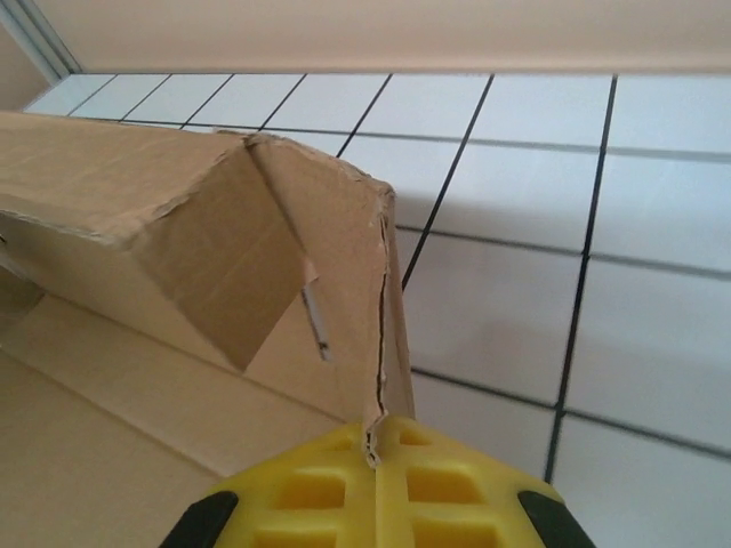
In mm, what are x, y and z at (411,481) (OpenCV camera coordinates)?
(7, 31, 69)

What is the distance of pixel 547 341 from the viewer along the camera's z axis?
0.238 m

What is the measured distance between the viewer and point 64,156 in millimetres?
138

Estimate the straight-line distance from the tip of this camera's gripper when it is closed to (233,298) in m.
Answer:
0.061

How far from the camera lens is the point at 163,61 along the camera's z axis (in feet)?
1.969

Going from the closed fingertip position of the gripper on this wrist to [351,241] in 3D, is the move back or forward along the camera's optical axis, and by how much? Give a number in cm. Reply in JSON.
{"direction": "forward", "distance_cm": 3.3}

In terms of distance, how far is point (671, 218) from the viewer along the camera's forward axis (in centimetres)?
27.0

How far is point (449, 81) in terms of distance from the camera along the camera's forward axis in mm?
415

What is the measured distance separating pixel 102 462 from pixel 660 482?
27.4cm

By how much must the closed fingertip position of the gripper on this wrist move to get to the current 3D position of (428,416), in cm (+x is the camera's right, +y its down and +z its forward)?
(3.0, 3.5, 13.4)

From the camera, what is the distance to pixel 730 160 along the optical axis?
0.288 meters

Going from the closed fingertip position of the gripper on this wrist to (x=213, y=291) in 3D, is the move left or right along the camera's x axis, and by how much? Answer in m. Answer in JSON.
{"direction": "left", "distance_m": 0.043}

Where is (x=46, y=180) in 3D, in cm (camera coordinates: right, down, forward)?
(-9.0, -2.8, 12.7)

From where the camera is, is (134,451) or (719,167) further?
(719,167)

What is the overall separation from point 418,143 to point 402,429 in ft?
1.044

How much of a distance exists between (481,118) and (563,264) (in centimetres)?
16.4

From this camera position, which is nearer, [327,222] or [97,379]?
[327,222]

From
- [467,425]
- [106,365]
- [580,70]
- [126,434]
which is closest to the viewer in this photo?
[467,425]

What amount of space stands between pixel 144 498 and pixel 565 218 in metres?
0.289

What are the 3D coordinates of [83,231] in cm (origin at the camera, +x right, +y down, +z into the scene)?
(-6.5, -1.1, 10.3)

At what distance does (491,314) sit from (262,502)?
0.697 ft

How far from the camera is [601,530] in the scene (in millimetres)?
183

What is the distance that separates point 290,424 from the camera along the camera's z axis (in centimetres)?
23.5

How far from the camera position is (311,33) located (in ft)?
1.589

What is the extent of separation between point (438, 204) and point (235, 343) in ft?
0.713

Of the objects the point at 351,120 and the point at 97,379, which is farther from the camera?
the point at 351,120

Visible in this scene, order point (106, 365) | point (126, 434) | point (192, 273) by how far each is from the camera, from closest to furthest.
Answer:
point (192, 273) → point (126, 434) → point (106, 365)
